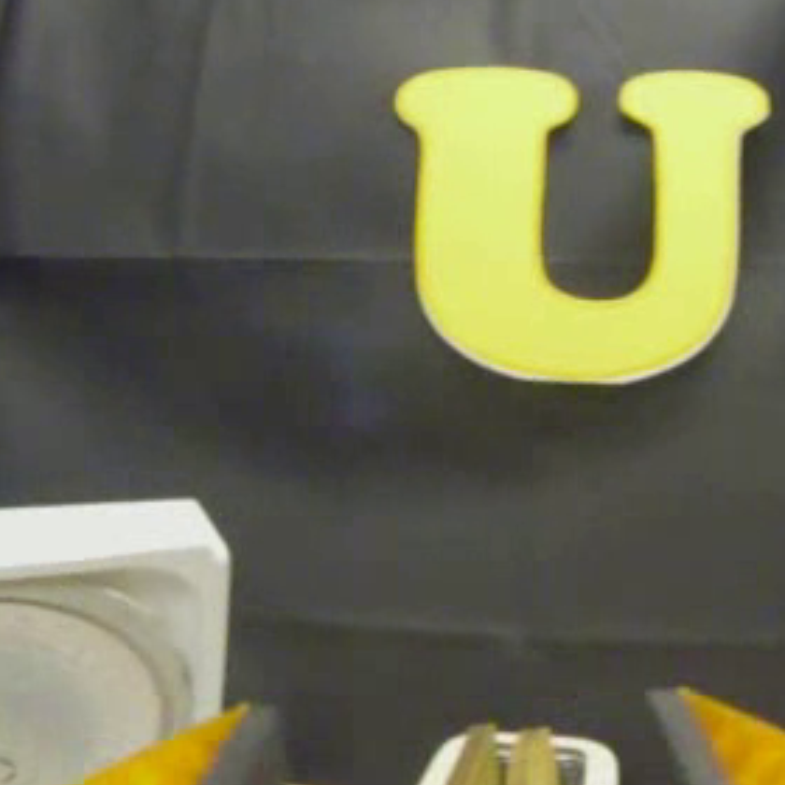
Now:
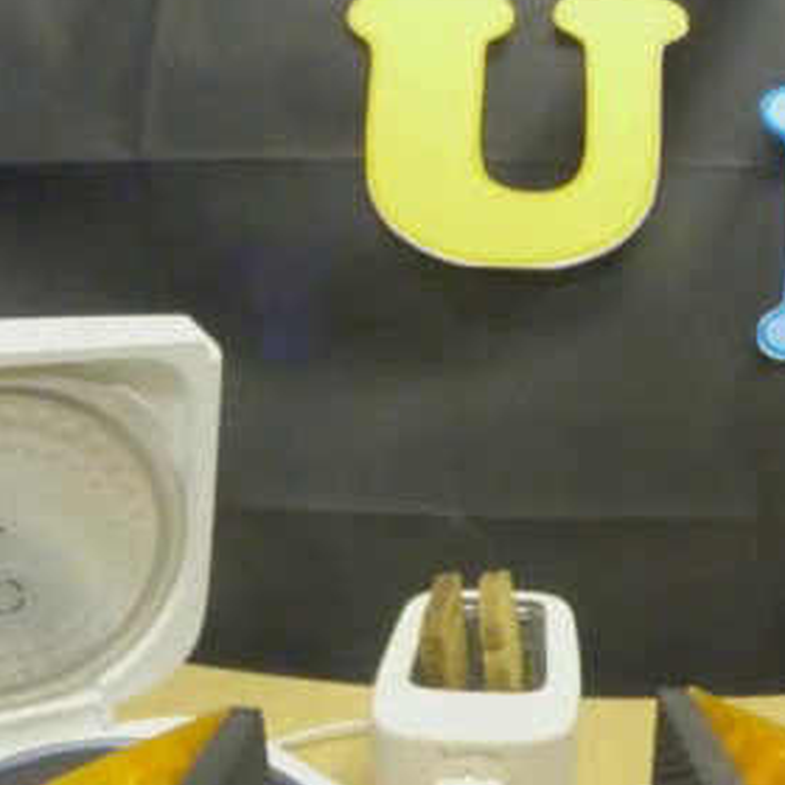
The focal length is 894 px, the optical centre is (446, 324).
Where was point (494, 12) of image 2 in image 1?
[555, 96]
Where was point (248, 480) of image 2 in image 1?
[294, 605]
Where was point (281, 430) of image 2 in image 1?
[331, 546]
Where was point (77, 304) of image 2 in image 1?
[117, 405]
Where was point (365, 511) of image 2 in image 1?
[418, 630]
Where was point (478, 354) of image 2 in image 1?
[541, 468]
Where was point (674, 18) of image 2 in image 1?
[752, 99]
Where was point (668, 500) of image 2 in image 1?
[740, 626]
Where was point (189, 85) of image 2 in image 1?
[231, 175]
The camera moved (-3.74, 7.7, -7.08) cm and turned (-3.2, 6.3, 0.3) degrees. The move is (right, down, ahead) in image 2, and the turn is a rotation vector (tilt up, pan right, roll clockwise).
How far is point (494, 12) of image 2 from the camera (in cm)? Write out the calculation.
Same point in image 1: (555, 96)
Lens distortion: too large to triangulate
Depth by eye: about 91.4 cm
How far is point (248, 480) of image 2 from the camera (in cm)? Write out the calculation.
Same point in image 1: (294, 605)
Lens distortion: too large to triangulate
Depth by eye: about 94.6 cm
